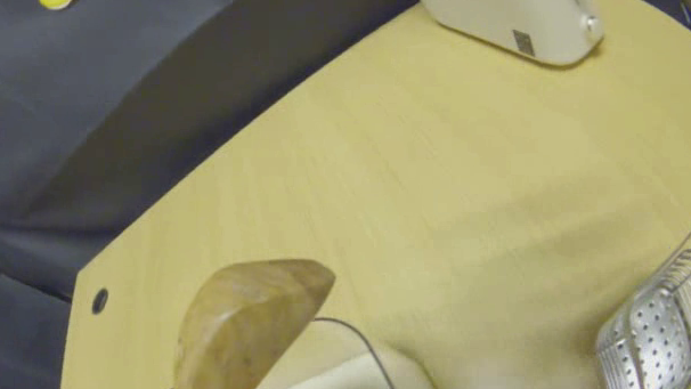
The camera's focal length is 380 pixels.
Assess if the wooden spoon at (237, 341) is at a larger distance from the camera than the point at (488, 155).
no
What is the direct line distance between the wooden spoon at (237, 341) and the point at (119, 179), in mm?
638 mm
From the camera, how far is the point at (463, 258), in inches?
11.0 in
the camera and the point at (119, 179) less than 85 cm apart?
yes
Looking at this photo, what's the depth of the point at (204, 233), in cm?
47.1 cm
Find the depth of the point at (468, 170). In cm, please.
32.3 cm
